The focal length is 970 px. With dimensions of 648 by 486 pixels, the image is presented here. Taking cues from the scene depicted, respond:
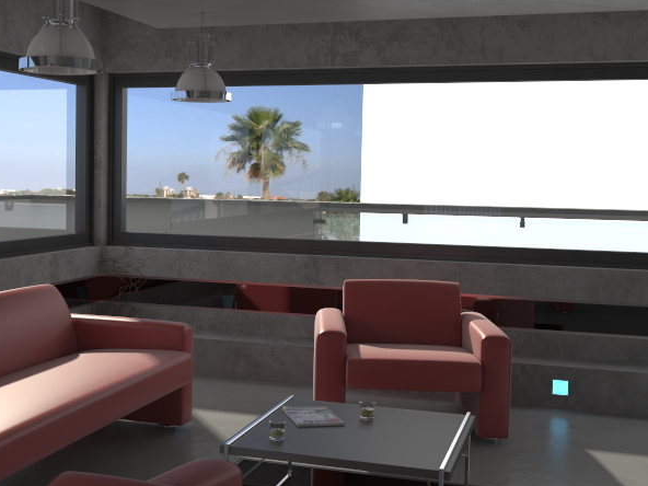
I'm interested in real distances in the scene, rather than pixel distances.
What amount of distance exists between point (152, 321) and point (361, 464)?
236 cm

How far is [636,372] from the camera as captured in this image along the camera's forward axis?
22.6 feet

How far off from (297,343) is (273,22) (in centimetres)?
250

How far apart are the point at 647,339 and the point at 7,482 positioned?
4606 mm

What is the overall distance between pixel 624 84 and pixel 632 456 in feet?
9.34

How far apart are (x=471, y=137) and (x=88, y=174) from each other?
3.21 meters

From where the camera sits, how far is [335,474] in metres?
5.28

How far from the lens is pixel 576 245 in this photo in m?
7.48

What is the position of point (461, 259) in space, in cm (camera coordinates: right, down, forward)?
(105, 13, 762)

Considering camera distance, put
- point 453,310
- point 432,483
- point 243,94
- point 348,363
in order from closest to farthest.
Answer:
point 432,483
point 348,363
point 453,310
point 243,94

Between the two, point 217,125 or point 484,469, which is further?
point 217,125

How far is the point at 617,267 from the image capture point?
7344 mm

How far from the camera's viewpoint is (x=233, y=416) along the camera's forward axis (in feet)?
21.1

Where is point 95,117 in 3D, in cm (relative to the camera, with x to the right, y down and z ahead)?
(-196, -108, 820)

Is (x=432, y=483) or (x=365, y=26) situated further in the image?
(x=365, y=26)

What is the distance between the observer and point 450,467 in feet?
13.3

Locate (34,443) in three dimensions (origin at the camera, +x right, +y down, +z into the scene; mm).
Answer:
(-1255, 873, 4128)

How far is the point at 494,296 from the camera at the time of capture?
7.46m

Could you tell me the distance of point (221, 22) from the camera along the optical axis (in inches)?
259

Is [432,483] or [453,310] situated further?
[453,310]

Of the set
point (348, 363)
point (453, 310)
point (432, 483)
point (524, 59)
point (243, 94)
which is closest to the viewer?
point (432, 483)

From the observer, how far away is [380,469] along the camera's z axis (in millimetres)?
4056

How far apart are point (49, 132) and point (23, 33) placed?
3.14ft
